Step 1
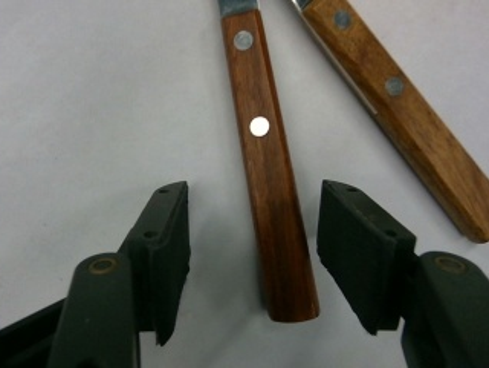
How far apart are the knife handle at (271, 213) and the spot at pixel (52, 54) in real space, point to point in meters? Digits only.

0.089

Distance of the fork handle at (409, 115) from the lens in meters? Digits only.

0.109

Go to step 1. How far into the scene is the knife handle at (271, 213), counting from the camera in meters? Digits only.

0.104

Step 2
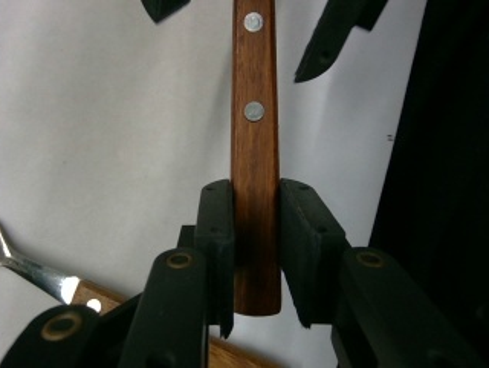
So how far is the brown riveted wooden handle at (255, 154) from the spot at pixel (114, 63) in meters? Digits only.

0.109

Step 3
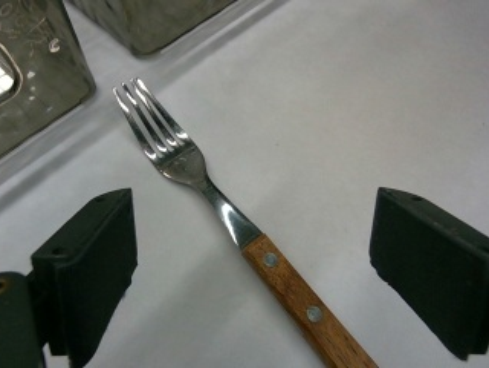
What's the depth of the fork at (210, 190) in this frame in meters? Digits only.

0.158

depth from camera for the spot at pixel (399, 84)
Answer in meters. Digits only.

0.209

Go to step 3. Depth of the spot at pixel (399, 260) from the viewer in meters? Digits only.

0.088

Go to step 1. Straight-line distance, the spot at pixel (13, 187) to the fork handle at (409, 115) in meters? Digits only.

0.130

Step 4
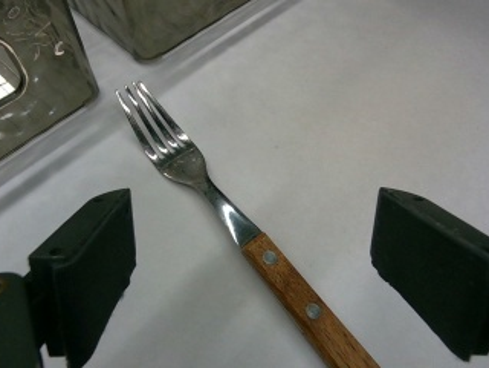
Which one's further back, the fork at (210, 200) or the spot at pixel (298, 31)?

spot at pixel (298, 31)

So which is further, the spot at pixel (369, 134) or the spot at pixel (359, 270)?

spot at pixel (369, 134)

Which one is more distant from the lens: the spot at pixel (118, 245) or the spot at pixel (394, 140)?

spot at pixel (394, 140)

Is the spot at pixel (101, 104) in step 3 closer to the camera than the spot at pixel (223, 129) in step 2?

No

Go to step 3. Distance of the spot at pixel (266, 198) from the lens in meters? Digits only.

0.165

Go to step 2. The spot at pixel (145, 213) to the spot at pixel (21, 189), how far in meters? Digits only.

0.061

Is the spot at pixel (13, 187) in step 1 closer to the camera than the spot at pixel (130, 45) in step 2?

Yes

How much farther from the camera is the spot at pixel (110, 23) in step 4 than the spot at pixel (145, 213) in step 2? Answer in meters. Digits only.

0.050

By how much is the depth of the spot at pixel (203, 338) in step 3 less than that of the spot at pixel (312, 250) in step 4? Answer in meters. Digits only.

0.023

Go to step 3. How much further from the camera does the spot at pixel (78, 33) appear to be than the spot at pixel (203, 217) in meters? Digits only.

0.048

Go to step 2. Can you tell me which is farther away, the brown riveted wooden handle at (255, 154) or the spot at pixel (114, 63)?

spot at pixel (114, 63)

